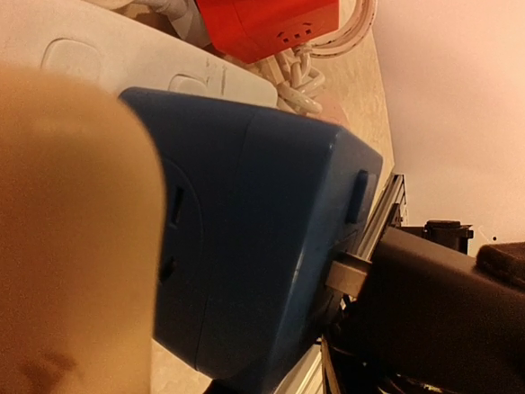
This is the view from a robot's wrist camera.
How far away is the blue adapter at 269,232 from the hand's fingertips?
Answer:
2.3in
